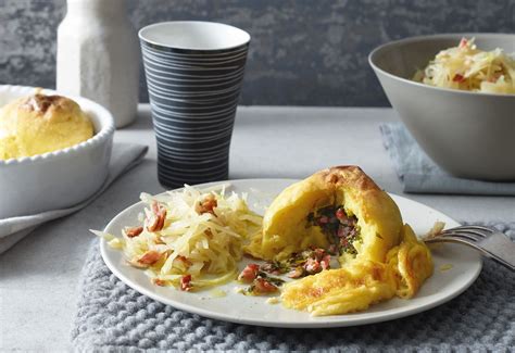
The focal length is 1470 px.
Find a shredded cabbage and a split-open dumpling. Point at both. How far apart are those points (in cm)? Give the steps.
Shredded cabbage: at (188, 237), depth: about 103.1 cm
Split-open dumpling: at (346, 236), depth: about 104.9 cm
Gap across the image: about 11.1 cm
Depth gap = 104.9 - 103.1 = 1.8 cm
Total distance = sqrt(gap across the image^2 + depth gap^2) = sqrt(11.1^2 + 1.8^2) = 11.2 cm
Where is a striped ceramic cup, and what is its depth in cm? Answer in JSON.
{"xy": [193, 97], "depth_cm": 119.2}
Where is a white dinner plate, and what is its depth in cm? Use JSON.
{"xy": [279, 313], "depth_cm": 96.8}
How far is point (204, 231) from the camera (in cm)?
105.0
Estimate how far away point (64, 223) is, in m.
1.168
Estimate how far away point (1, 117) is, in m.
1.202
